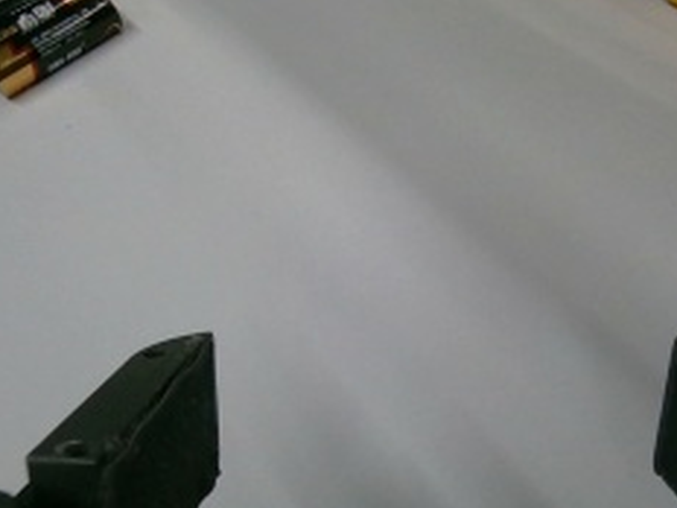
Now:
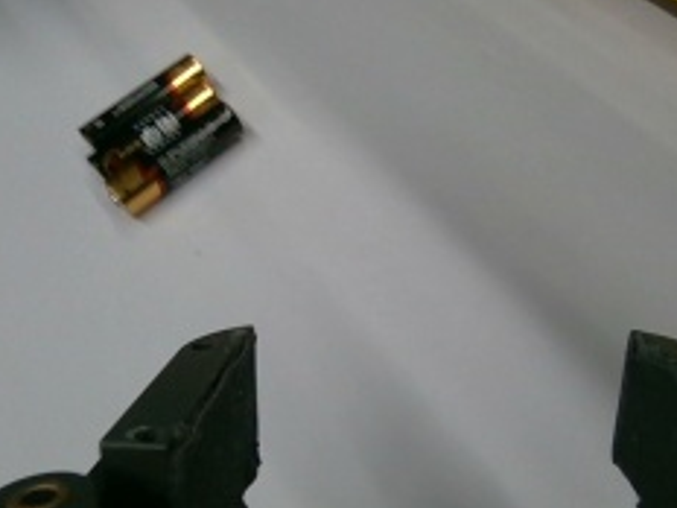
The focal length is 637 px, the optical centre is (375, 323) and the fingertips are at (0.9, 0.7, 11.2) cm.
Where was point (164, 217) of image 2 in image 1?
[40, 99]
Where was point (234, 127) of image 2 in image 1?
[112, 17]
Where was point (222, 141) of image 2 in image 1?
[100, 29]
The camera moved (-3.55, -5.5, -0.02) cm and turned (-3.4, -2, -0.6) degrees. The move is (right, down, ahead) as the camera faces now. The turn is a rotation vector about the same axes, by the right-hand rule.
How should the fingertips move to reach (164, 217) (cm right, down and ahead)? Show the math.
In image 1: (40, 99)
Lens distortion: small
Without the rotation = (40, 99) rotated by (3.4, 2, 0.6) degrees = (63, 57)
Parallax in y = 57 - 217 = -160 px
Pixels from centre = 57 - 323 = -266 px
Depth = (focal length × move down - pixels from centre × move ahead) / parallax = (637 × (-5.5) - (-266) × (-0.02)) / (-160) = (-3503.5 - 5.32) / (-160) = -3508.82 / (-160) = 21.9 cm
Right of the camera = (x - centre x) × depth / focal length = (164 - 375) × 21.9 / 637 = -7.3 cm
Down from the camera = (y - centre y) × depth / focal length = (217 - 323) × 21.9 / 637 = -3.6 cm
From the fingertips = (right, down, depth) - fingertips = (-7.3, -3.6, 21.9) - (0.9, 0.7, 11.2) = (-8.2, -4.3, 10.7) cm
Would closing now pinch that exact spot? no
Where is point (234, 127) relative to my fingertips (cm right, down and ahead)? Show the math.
In image 1: (112, 17)
Lens distortion: small
Without the rotation = (112, 17) rotated by (3.4, 2, 0.6) degrees = (133, -29)
Parallax in y = -29 - 127 = -156 px
Pixels from centre = -29 - 323 = -352 px
Depth = (focal length × move down - pixels from centre × move ahead) / parallax = (637 × (-5.5) - (-352) × (-0.02)) / (-156) = (-3503.5 - 7.04) / (-156) = -3510.54 / (-156) = 22.5 cm
Right of the camera = (x - centre x) × depth / focal length = (234 - 375) × 22.5 / 637 = -5.0 cm
Down from the camera = (y - centre y) × depth / focal length = (127 - 323) × 22.5 / 637 = -6.9 cm
From the fingertips = (right, down, depth) - fingertips = (-5.0, -6.9, 22.5) - (0.9, 0.7, 11.2) = (-5.9, -7.6, 11.3) cm
Would closing now pinch that exact spot? no
